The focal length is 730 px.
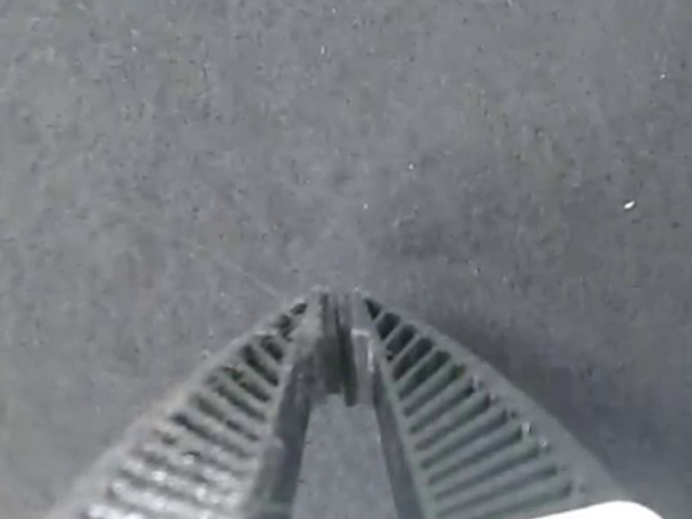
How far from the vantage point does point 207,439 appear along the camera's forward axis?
94 millimetres

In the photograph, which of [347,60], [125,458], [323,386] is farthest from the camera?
[347,60]

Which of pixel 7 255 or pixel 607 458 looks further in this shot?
pixel 7 255

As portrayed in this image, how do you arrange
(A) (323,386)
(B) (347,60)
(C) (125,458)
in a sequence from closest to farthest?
(C) (125,458) → (A) (323,386) → (B) (347,60)

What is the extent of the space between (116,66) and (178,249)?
0.040 meters

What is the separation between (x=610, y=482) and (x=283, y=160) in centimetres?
8.8

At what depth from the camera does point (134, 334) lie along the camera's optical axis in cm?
15.1

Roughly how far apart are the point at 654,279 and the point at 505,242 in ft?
0.092

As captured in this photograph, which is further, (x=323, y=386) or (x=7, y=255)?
(x=7, y=255)

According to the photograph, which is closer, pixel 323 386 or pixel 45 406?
pixel 323 386

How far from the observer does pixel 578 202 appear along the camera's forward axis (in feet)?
0.447

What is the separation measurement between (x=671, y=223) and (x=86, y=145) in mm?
117

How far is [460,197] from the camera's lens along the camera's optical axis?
0.140m

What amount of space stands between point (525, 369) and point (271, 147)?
0.215 ft

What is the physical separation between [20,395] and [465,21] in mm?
116

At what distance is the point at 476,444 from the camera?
0.302 feet

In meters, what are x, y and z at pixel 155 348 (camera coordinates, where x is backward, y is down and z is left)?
(-0.150, 0.018, 0.038)

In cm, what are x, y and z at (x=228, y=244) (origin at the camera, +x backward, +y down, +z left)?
(-14.8, -0.3, 2.3)

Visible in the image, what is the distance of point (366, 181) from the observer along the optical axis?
143 millimetres

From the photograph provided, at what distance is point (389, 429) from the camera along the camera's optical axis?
104 millimetres

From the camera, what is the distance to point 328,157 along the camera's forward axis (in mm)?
145

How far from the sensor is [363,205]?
143 millimetres

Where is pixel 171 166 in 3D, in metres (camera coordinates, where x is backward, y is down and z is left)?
(-0.150, -0.019, 0.035)
